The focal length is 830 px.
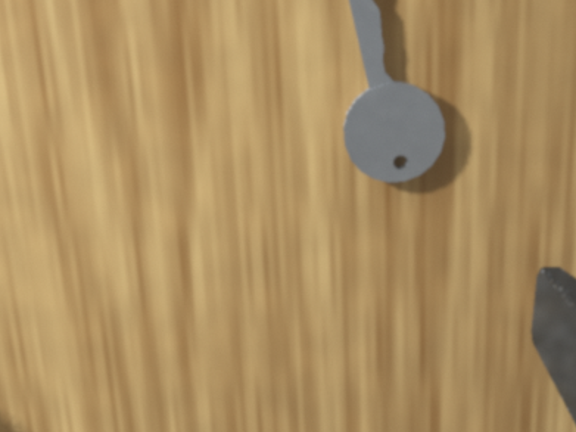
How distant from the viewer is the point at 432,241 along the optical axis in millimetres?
237

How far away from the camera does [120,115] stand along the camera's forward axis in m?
0.23

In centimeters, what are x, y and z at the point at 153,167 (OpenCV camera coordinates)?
(-3.8, -1.4, 23.5)

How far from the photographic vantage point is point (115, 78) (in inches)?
8.96

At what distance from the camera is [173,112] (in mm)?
230

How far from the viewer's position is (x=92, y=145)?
0.23 metres

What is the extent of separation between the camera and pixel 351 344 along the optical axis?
0.813 ft

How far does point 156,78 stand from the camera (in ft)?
0.74

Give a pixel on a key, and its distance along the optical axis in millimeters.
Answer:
[386, 102], 222 millimeters

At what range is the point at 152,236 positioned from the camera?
241 mm
